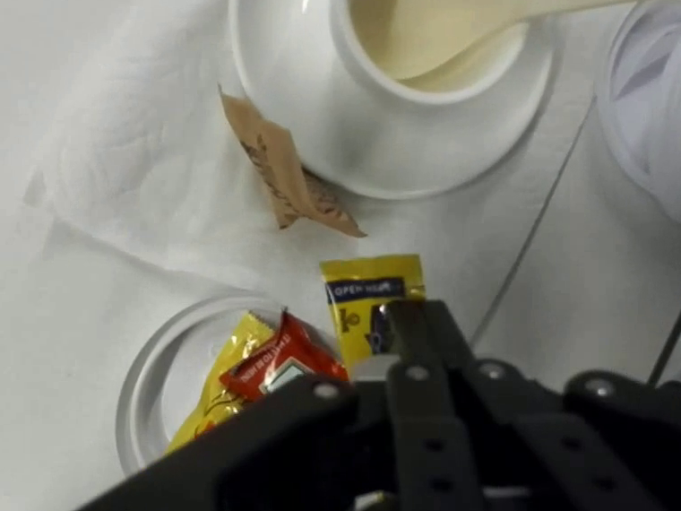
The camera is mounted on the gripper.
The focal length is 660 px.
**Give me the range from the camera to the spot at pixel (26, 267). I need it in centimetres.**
It's about 22.8 centimetres away.

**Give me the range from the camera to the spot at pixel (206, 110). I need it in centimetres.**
It's about 23.6 centimetres away.

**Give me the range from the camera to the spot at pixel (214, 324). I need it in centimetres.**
It's about 23.7 centimetres away.

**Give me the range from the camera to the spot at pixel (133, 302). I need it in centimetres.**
It's about 23.7 centimetres away.

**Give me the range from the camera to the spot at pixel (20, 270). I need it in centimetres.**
It's about 22.7 centimetres away.

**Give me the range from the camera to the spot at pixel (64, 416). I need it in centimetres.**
It's about 23.5 centimetres away.

